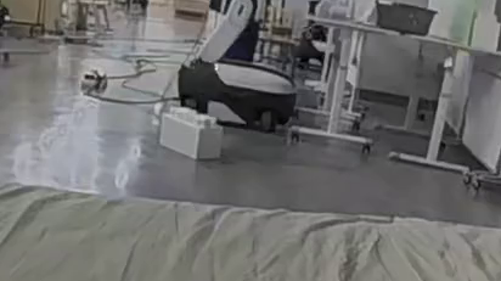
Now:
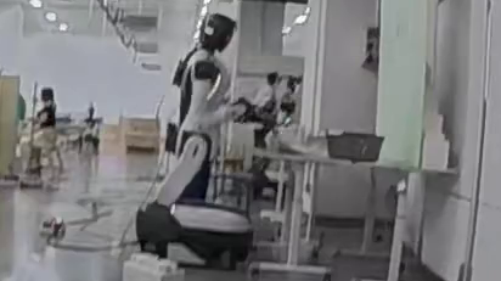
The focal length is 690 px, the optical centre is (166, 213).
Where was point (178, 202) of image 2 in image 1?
[221, 60]
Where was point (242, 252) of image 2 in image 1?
[283, 115]
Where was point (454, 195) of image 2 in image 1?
out of view
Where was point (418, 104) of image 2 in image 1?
out of view
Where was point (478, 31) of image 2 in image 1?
out of view
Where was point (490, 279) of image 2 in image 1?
out of view
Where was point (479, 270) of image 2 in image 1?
out of view
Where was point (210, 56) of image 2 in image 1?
out of view
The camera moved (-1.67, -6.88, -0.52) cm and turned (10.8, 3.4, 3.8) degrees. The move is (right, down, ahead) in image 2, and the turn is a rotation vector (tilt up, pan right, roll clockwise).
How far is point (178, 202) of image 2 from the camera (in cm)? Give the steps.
Same point in image 1: (221, 60)
Lens distortion: small
With the camera's turn undone = (221, 60) rotated by (-10.8, -3.4, -3.8) degrees = (173, 191)
Disparity in y = 191 - 202 = -11 px
Pixels from centre = 191 - 213 = -22 px
Depth = (focal length * move down - pixels from centre * move ahead) / disparity = (690 * (-6.88) - (-22) * (-0.52)) / (-11) = (-4747.2 - 11.44) / (-11) = -4758.64 / (-11) = 432.6 cm
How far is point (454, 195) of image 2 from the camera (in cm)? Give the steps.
Same point in image 1: out of view, so can't triangulate
Depth by eye ≈ 378.4 cm
